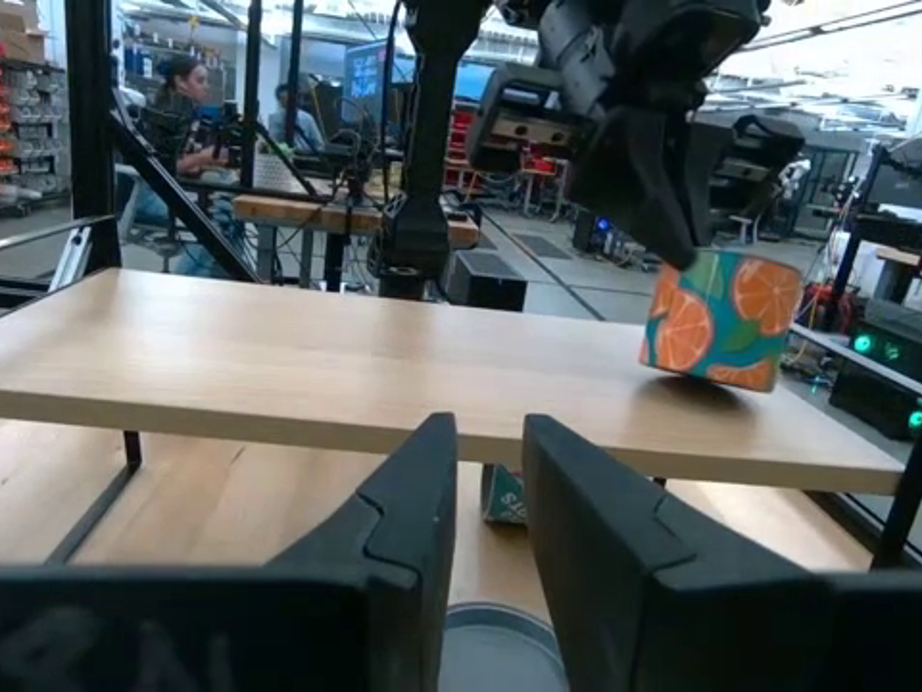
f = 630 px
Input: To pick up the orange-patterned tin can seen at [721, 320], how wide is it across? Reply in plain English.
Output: 6.2 centimetres, roughly.
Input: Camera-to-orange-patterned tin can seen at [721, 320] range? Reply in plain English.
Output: The orange-patterned tin can seen at [721, 320] sits about 28.5 centimetres away.
